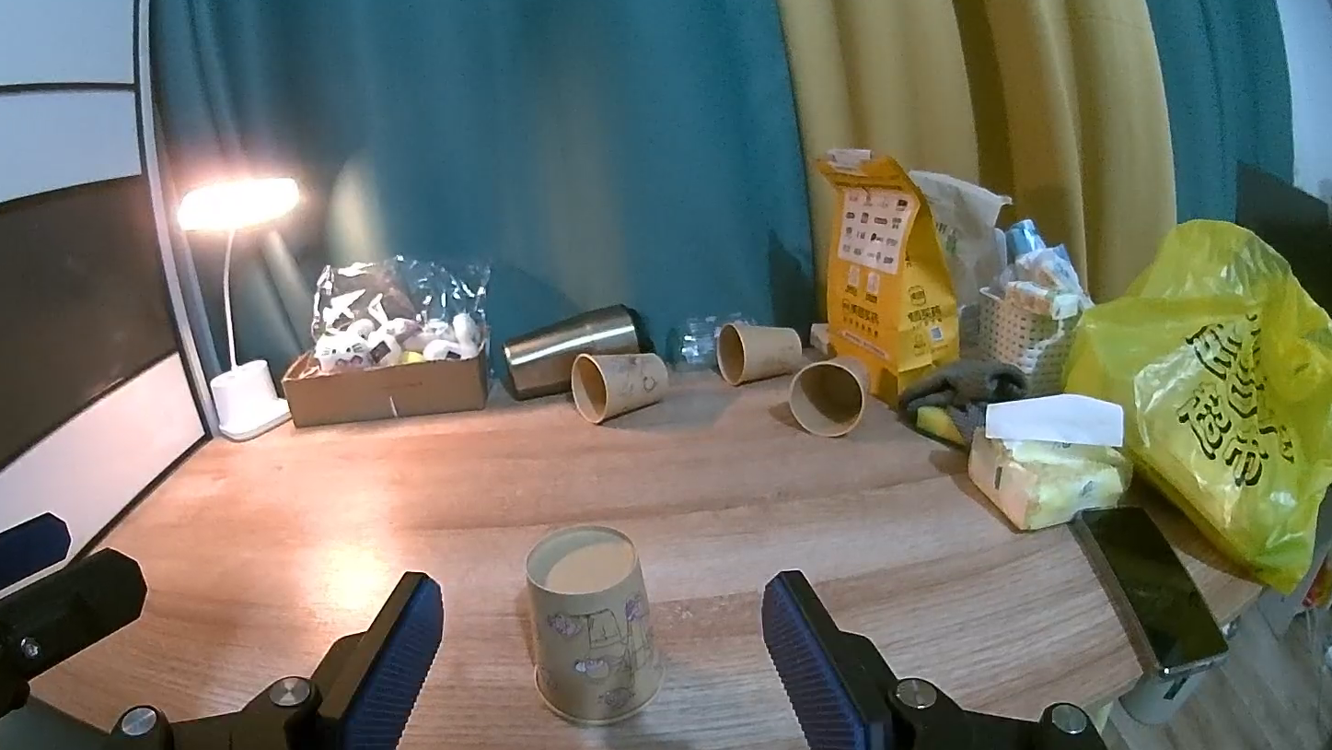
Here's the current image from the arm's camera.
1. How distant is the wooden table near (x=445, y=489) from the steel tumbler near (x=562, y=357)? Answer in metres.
Roughly 0.224 metres in a straight line.
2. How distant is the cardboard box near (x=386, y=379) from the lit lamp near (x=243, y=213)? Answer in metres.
Roughly 0.280 metres in a straight line.
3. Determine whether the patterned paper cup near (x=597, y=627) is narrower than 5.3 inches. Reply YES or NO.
YES
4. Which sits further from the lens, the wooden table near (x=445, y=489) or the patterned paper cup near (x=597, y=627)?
The wooden table is the more distant one.
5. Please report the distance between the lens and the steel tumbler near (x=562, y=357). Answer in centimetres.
The depth is 63.9 centimetres.
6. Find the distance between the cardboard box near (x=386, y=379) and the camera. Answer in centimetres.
I'd estimate 61.9 centimetres.
